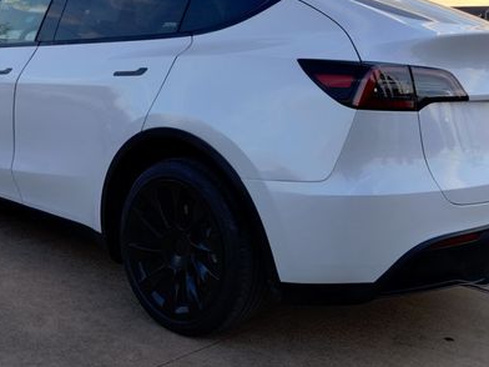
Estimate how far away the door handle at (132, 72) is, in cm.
260.5
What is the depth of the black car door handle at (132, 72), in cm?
260.5
